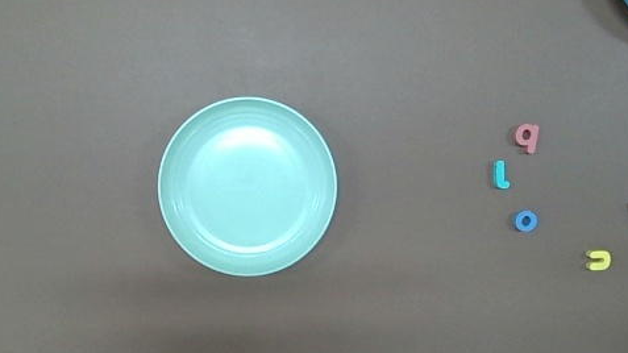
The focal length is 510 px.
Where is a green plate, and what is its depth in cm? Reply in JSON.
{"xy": [248, 186], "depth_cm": 58.0}
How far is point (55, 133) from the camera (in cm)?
57.6
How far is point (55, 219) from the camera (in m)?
0.590
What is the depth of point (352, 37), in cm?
56.4
